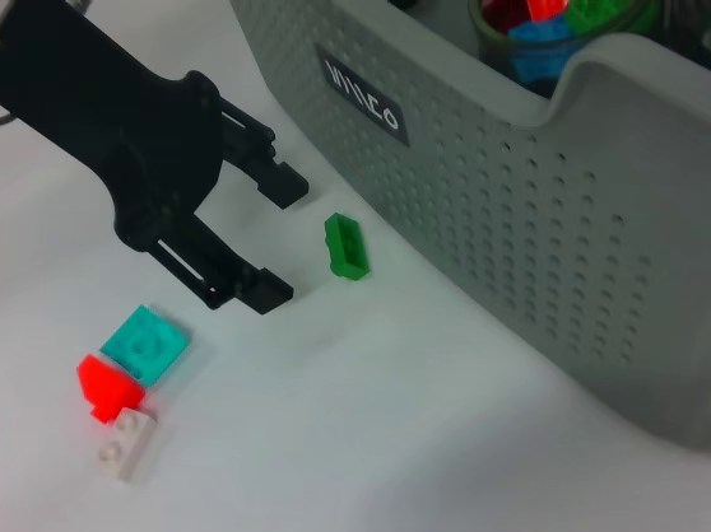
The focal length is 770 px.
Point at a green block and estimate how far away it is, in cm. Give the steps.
Location: (344, 246)
Edges: (339, 214), (352, 279)
Apparent size = √((352 - 339)² + (279 - 214)²) = 66 px
Physical size ≈ 3.4 cm
Depth = focal length · physical size / apparent size = 770 · 3.4 / 66 = 39.7 cm
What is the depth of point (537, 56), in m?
0.31
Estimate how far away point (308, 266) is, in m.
0.39
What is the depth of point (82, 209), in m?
0.45
